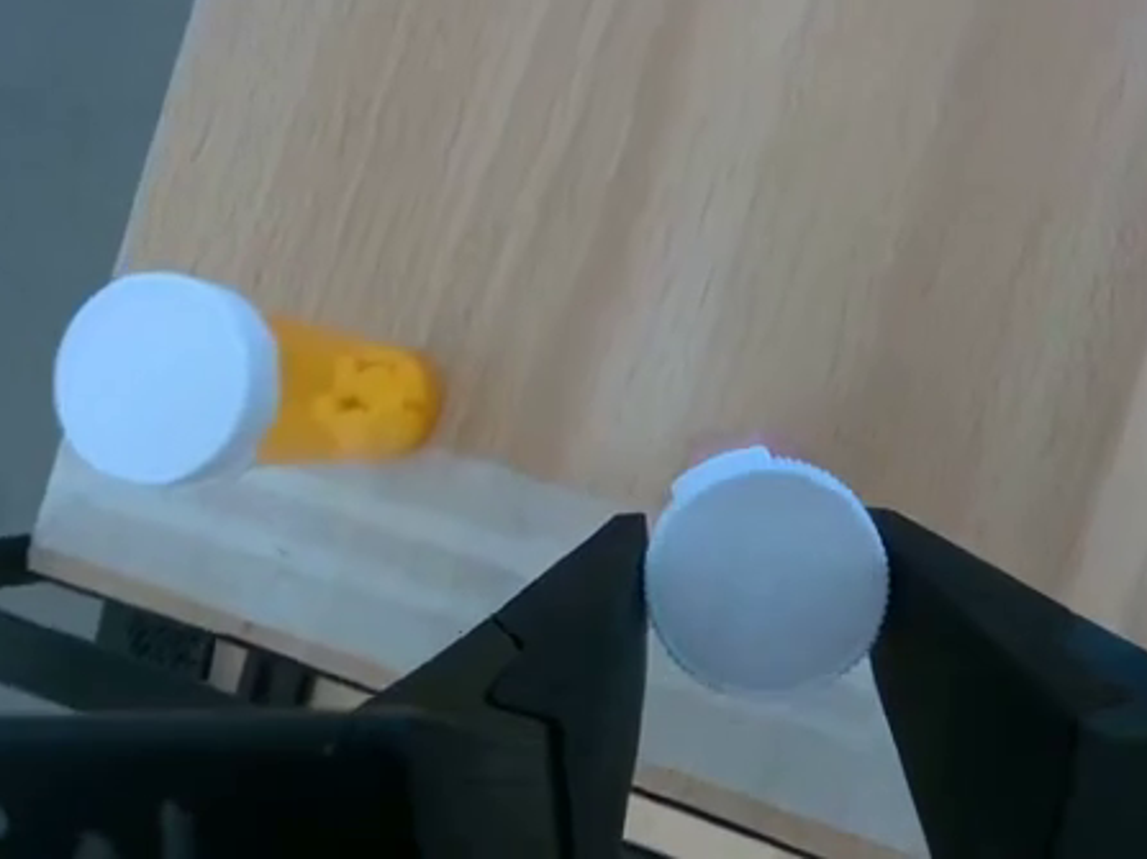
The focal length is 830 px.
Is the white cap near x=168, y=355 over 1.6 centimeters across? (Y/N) Y
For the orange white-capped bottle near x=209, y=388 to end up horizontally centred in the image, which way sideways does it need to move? Right
